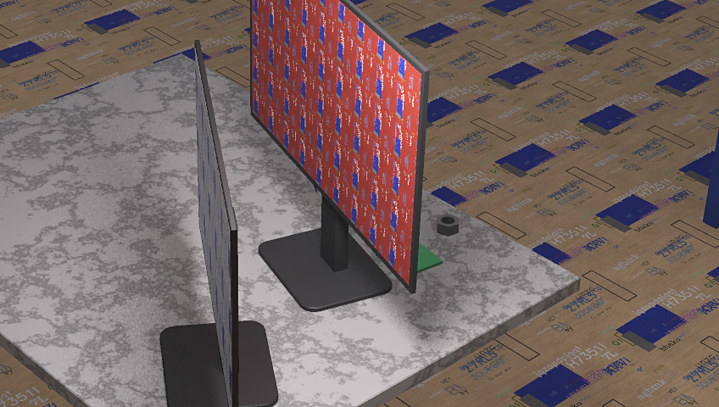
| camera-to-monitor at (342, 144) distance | 2.58 m. |
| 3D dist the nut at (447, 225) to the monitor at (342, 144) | 0.37 m. |
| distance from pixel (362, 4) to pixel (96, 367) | 3.03 m. |
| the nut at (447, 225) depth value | 2.87 m. |
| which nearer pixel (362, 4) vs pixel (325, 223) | Pixel (325, 223). |
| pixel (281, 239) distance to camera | 2.83 m. |
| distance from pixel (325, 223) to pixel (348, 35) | 0.40 m. |
